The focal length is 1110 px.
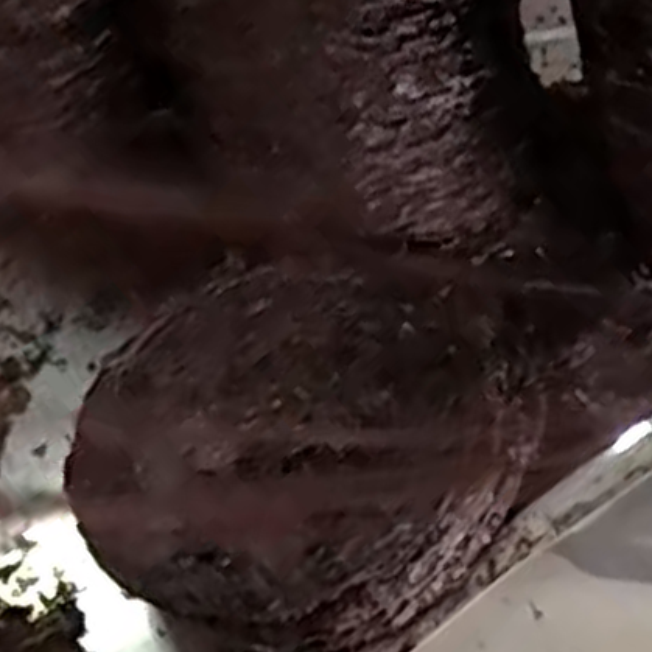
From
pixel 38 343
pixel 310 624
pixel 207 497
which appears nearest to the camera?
pixel 310 624

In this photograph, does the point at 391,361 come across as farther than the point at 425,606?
Yes

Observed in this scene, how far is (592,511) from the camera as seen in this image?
51.9cm

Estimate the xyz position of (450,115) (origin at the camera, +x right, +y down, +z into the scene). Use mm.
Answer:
(69, -115, 602)

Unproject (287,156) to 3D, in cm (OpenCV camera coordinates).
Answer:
(-2.1, -9.5, 62.4)

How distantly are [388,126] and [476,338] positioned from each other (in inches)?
5.02

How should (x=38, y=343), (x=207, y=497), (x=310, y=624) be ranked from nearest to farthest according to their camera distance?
(x=310, y=624) < (x=207, y=497) < (x=38, y=343)

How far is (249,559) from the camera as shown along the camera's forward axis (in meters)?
0.49

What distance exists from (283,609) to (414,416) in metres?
0.11

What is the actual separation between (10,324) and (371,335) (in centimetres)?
24.5

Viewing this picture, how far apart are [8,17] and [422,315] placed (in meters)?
0.29

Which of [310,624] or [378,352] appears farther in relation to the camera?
[378,352]

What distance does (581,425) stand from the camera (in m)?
0.56

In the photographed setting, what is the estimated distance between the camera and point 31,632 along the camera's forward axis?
1.835ft

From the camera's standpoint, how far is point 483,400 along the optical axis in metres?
0.51

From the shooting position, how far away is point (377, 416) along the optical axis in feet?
1.75

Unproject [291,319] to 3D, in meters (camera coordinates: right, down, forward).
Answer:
(-0.017, -0.003, 0.583)

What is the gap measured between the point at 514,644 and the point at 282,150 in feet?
0.98

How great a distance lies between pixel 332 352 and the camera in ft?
1.86

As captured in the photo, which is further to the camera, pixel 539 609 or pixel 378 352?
pixel 378 352

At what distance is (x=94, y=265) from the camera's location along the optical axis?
0.71 m

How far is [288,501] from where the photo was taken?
0.51m

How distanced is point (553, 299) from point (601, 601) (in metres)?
0.20
